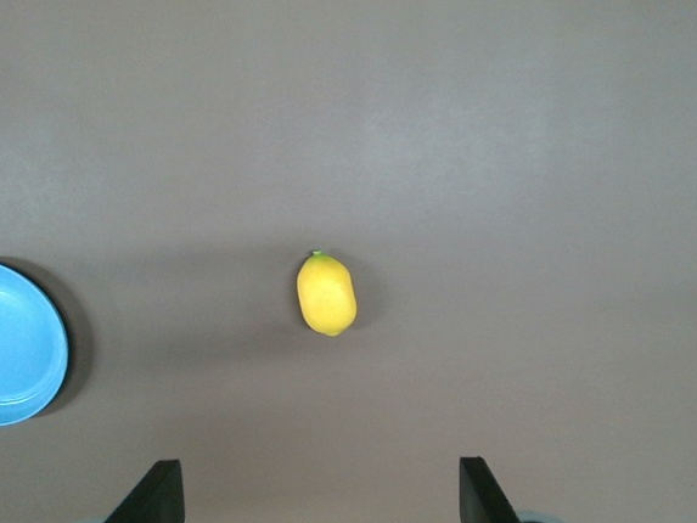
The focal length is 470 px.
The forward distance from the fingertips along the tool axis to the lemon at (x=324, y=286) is 0.335 m.
